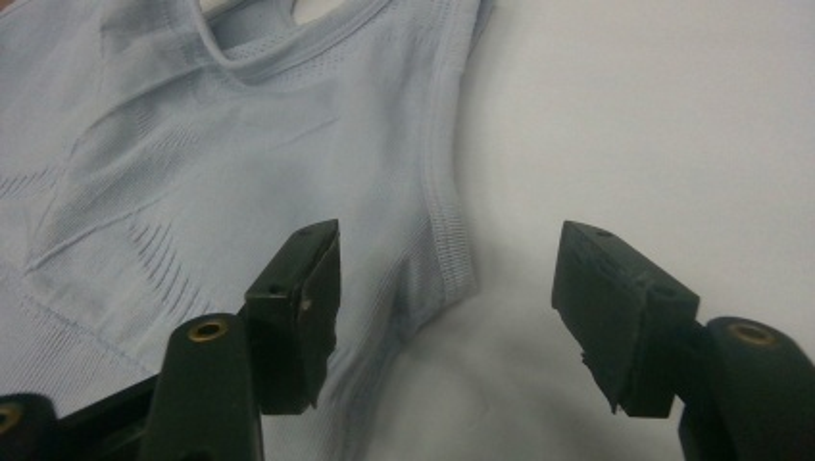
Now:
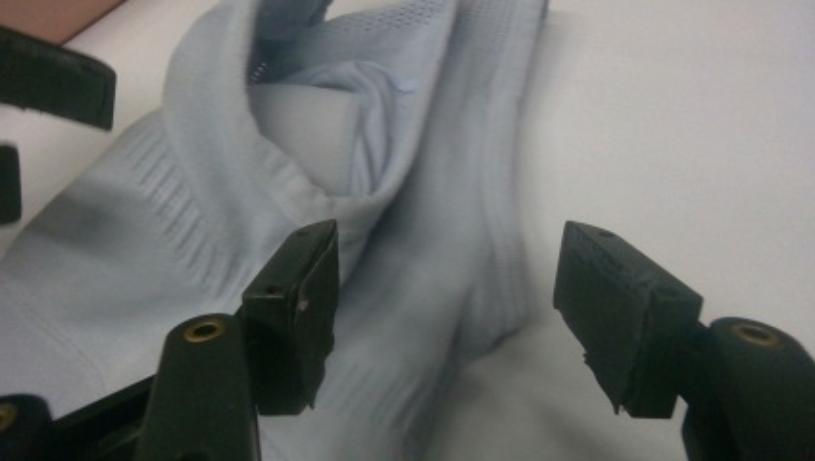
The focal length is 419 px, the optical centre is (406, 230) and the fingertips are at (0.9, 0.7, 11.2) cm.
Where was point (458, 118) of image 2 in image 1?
[398, 96]
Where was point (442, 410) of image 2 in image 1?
[386, 384]
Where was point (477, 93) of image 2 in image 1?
[418, 71]
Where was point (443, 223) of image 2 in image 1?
[378, 199]
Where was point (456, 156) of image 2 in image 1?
[396, 135]
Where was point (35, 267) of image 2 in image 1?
out of view
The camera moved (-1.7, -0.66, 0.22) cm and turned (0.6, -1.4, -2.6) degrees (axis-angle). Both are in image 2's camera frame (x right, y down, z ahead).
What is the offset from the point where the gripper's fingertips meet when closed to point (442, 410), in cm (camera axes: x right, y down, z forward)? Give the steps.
Match in image 1: (386, 384)
Lens distortion: small
With the camera's turn undone = (386, 384) rotated by (-0.6, 1.4, 2.6) degrees = (389, 388)
Shift in x = 389 - 442 = -53 px
Pixels from centre = 389 - 406 = -17 px
Depth = (focal length * move right - pixels from centre * move ahead) / shift = (419 * (-1.7) - (-17) * 0.22) / (-53) = (-712.3 - (-3.74)) / (-53) = -708.56 / (-53) = 13.4 cm
Right of the camera = (x - centre x) * depth / focal length = (442 - 406) * 13.4 / 419 = 1.2 cm
Down from the camera = (y - centre y) * depth / focal length = (410 - 230) * 13.4 / 419 = 5.8 cm
Offset = (right, down, depth) - fingertips = (1.2, 5.8, 13.4) - (0.9, 0.7, 11.2) = (0.3, 5.1, 2.2) cm
Between the fingers? no
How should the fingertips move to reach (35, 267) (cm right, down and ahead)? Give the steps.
Match in image 1: out of view, so can't triangulate
Depth by eye ~ 18.7 cm
Right of the camera ~ -16.7 cm
Down from the camera ~ 1.7 cm
Offset = (right, down, depth) - fingertips = (-16.7, 1.7, 18.7) - (0.9, 0.7, 11.2) = (-17.6, 1.0, 7.5) cm
Between the fingers? no
